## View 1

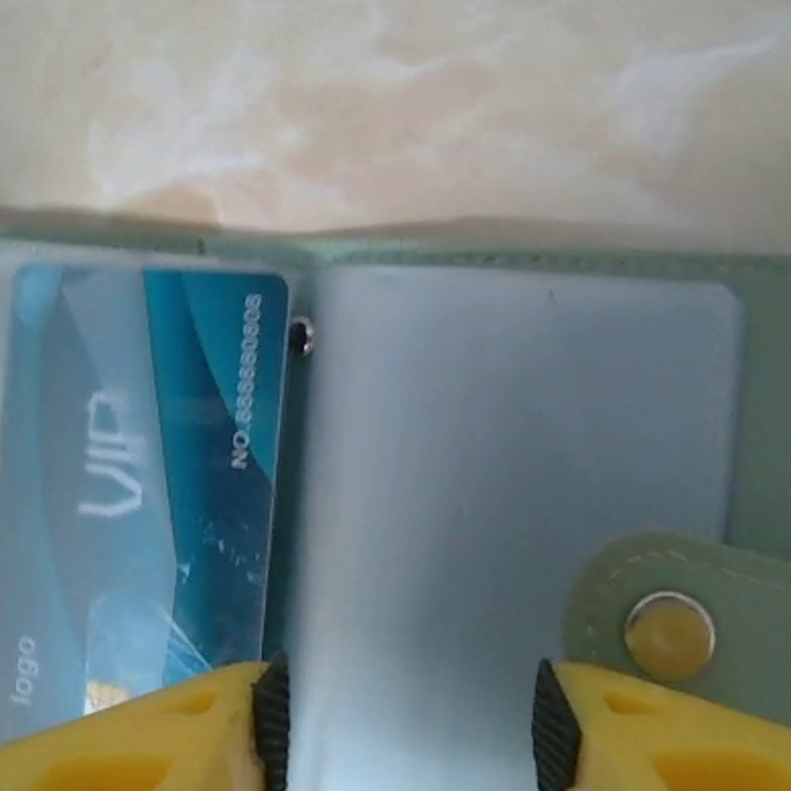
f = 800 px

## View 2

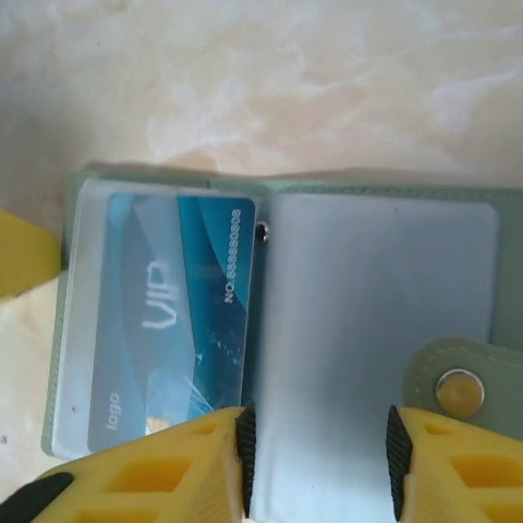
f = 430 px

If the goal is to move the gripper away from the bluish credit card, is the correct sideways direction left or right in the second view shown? Right
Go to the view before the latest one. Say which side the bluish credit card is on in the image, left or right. Left
